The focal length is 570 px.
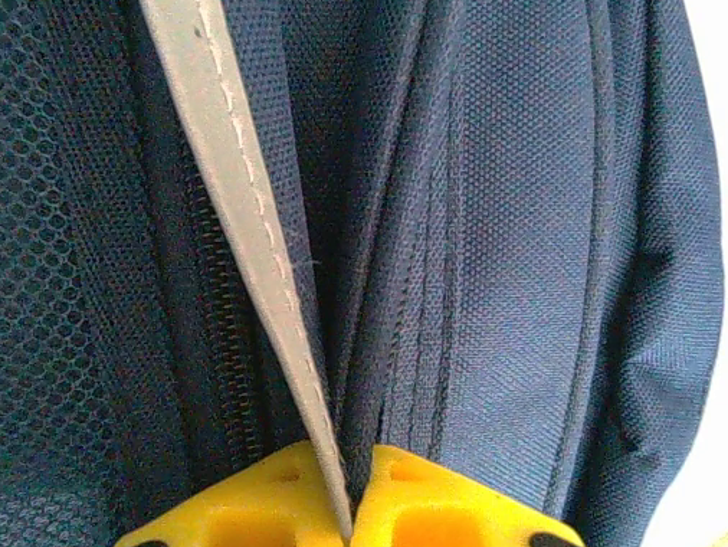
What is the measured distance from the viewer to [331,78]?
0.098m

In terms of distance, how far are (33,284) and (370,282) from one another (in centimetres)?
5.3

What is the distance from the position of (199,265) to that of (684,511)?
333 millimetres

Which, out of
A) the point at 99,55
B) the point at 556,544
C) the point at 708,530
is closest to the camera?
the point at 556,544

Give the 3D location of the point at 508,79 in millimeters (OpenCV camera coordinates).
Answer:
(27, -37, 108)

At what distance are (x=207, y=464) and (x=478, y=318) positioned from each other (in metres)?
0.057

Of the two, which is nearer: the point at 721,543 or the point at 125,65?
the point at 125,65

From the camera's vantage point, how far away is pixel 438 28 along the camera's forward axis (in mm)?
96

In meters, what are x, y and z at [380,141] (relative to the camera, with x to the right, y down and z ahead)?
(0.003, -0.022, 0.094)

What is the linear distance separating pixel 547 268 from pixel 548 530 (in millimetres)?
62

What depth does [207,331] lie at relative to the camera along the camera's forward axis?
9.2 centimetres

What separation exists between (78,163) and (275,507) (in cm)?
5.8

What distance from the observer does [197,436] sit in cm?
9.6

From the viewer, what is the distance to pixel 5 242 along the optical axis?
8.2cm

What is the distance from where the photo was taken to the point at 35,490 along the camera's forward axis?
0.091m

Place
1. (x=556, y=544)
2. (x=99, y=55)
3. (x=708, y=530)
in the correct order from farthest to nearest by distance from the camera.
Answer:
(x=708, y=530) → (x=99, y=55) → (x=556, y=544)

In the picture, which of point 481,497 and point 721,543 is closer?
point 481,497

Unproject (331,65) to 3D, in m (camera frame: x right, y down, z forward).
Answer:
(-0.006, -0.036, 0.098)

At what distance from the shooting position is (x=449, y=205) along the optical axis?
10.6 cm

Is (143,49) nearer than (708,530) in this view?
Yes

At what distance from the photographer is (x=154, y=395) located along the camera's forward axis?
0.092 m

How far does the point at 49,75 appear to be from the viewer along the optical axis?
3.20 inches
